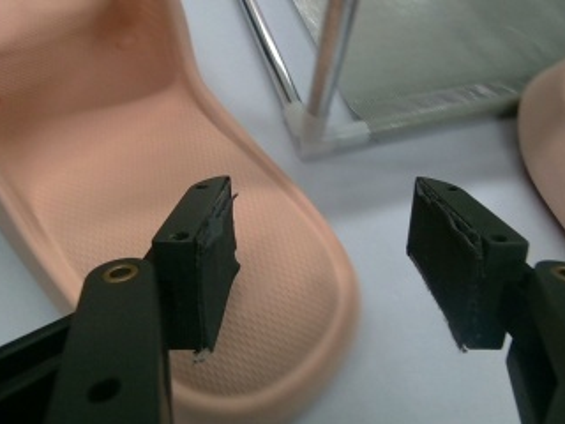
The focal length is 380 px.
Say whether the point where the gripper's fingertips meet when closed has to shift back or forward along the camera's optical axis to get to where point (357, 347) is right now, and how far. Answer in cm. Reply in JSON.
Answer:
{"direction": "forward", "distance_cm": 3.4}

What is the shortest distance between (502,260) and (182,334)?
0.222 ft

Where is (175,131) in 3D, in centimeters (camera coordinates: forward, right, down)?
(16.1, -4.4, -3.3)

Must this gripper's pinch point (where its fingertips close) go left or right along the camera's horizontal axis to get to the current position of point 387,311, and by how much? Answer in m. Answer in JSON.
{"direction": "right", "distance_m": 0.028}

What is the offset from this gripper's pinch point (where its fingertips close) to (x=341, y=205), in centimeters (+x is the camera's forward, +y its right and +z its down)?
(6.3, 1.2, -0.5)

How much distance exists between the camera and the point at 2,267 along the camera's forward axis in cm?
15.0

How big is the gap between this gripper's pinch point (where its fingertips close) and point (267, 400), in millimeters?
59

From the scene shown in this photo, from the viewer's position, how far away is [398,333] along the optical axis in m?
0.15

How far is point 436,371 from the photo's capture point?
0.14m

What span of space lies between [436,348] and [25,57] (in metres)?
0.21

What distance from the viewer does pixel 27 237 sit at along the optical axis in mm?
134

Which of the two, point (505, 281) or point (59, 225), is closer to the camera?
point (505, 281)

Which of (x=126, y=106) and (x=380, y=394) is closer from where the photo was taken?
(x=380, y=394)

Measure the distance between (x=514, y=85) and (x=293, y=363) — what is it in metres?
0.20

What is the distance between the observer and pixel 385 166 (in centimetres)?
18.7

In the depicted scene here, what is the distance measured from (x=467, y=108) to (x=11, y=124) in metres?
0.21

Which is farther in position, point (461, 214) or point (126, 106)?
point (126, 106)

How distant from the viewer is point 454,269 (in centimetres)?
8.7

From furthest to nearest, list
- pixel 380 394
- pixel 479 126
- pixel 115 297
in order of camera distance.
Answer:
pixel 479 126 > pixel 380 394 > pixel 115 297

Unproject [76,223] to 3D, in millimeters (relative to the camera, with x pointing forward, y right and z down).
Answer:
(140, -74, 4)

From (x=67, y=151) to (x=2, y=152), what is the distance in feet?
0.08

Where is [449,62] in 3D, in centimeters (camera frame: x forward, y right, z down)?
(22.5, 10.0, -8.9)

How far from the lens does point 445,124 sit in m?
0.20

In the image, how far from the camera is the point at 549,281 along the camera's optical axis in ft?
0.22

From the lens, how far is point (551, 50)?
0.24 metres

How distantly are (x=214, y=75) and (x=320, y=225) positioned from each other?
11.0 centimetres

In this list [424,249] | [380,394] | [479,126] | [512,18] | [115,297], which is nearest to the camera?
[115,297]
